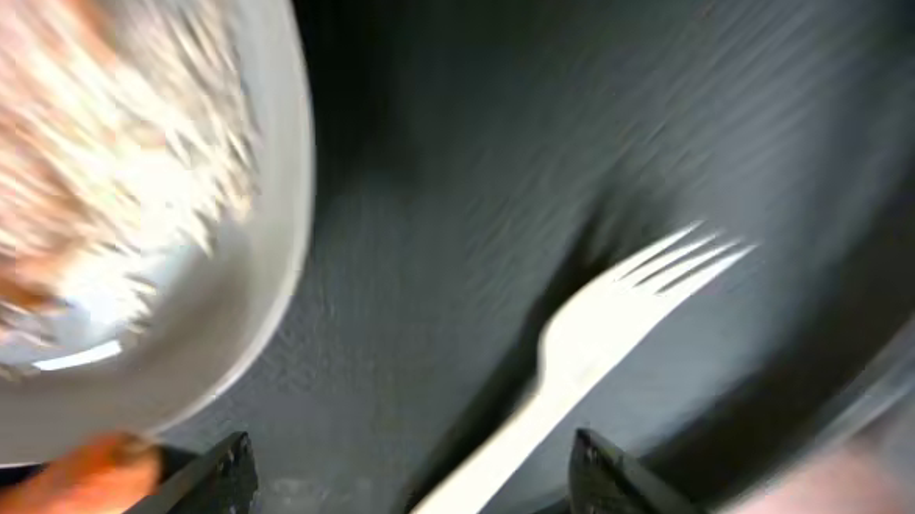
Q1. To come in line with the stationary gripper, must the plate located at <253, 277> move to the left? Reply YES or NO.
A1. NO.

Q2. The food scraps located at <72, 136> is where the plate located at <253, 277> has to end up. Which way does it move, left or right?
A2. Left.

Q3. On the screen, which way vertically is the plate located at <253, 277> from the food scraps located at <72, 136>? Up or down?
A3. Down.

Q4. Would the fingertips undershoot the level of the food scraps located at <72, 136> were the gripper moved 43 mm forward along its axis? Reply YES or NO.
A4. NO.

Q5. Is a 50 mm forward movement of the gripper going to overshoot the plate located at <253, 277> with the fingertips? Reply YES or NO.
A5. YES.

